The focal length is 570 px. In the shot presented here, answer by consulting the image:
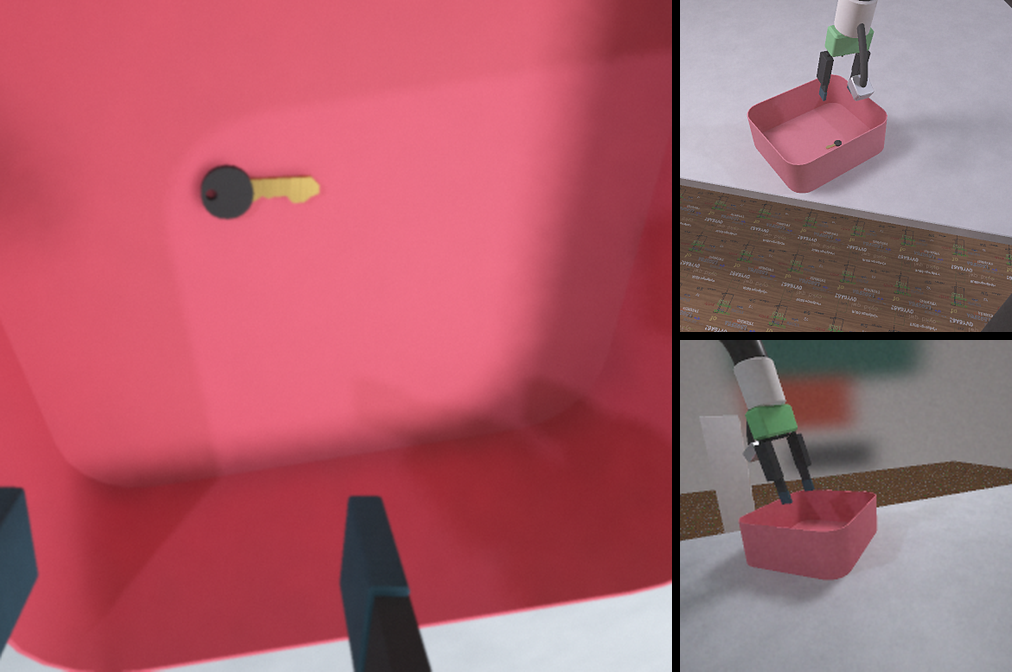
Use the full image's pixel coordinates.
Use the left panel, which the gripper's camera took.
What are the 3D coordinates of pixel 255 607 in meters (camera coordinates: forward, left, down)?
(0.214, 0.032, 0.104)

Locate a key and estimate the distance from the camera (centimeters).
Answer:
[249, 189], 19.1 centimeters

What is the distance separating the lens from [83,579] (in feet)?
0.699

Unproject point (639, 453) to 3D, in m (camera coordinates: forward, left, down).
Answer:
(0.256, -0.123, 0.048)

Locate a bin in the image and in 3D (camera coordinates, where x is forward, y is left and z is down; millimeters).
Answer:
(400,330), at (243, -25, -2)

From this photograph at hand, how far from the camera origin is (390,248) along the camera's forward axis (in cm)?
22.0

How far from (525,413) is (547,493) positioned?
4.1 centimetres

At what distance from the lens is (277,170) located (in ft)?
0.634

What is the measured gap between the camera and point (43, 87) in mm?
162

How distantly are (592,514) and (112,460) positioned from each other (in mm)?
207

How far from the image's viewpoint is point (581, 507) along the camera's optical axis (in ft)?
0.828

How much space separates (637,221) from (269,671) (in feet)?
1.150

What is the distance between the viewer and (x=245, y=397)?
0.805ft

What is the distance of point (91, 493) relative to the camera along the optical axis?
0.246 meters

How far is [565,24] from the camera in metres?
0.190
